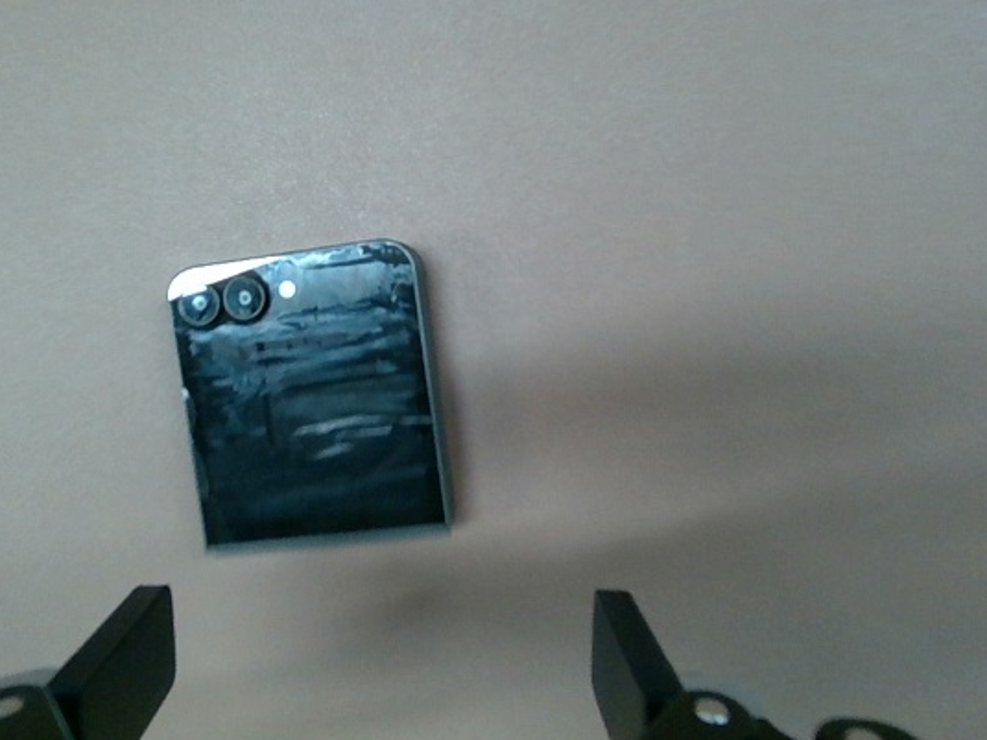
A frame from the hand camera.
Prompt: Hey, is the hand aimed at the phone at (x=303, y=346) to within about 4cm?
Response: Nope.

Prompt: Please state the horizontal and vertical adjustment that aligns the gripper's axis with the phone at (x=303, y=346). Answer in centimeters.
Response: Go 2.8cm to the left and 5.5cm up.

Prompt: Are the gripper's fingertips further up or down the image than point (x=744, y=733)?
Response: In the image, the gripper's fingertips appear further up.

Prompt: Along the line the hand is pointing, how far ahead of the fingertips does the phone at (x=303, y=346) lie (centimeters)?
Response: 5.2cm from the fingertips.

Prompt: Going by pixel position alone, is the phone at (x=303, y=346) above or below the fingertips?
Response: In the photo, the phone at (x=303, y=346) is above the fingertips.

